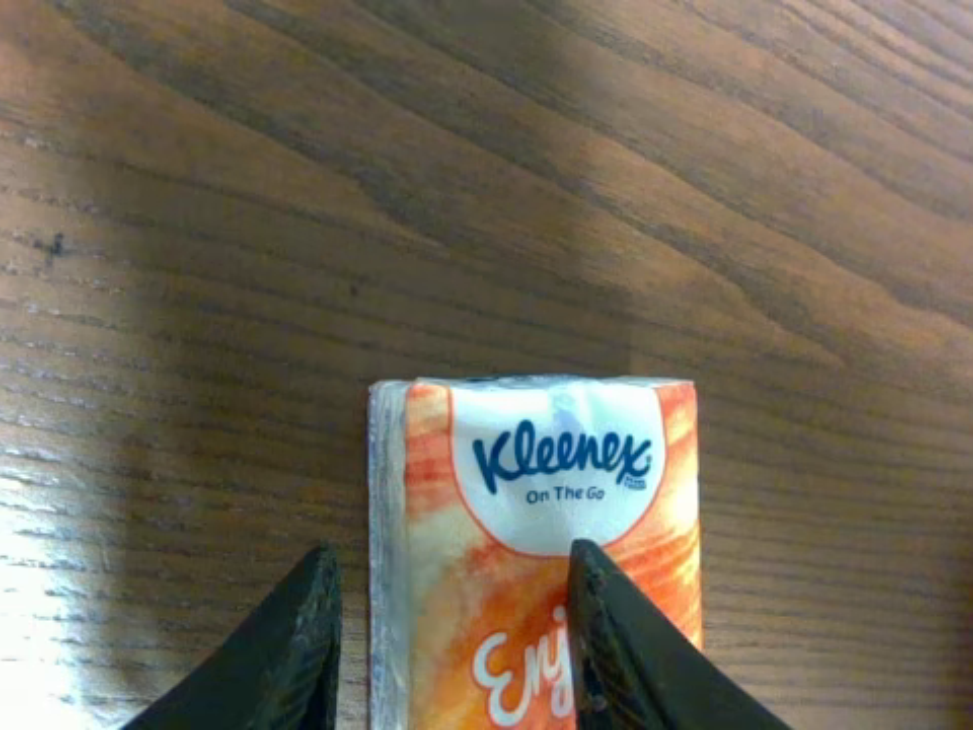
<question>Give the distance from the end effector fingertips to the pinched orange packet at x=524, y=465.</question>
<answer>0.024 m in a straight line.</answer>
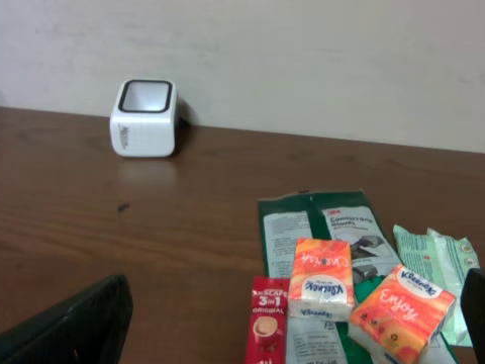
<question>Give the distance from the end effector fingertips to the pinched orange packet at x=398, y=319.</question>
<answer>0.176 m in a straight line.</answer>
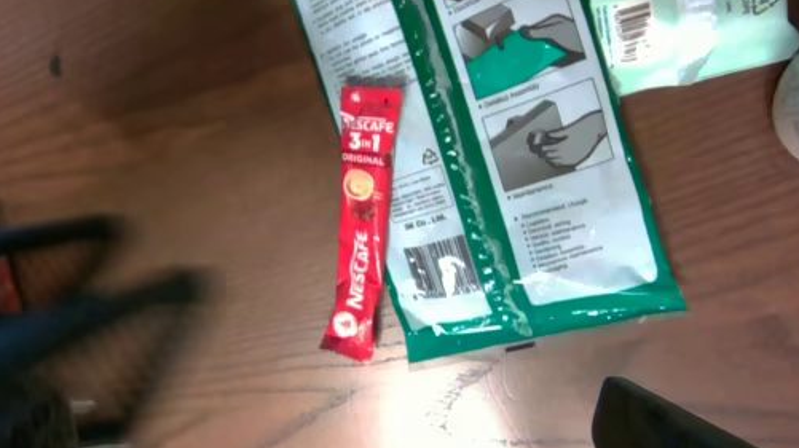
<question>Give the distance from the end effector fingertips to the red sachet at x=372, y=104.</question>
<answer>0.206 m in a straight line.</answer>
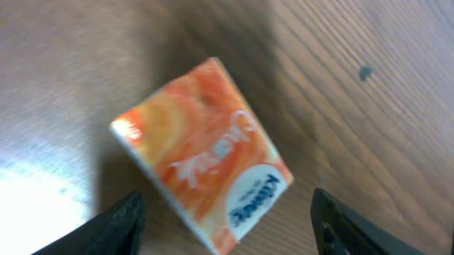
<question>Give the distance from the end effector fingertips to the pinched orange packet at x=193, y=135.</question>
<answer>0.034 m in a straight line.</answer>
